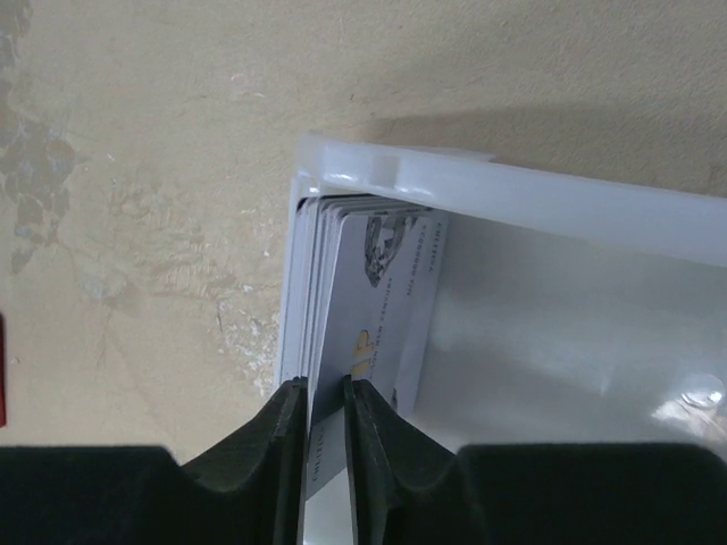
The estimated depth of the point at (32, 116) from the camera is 279 millimetres.
Between the point at (122, 460) and the point at (244, 367), the one lying at greater depth is the point at (244, 367).
From the viewpoint of this photo, the point at (685, 47) is 144 millimetres away.
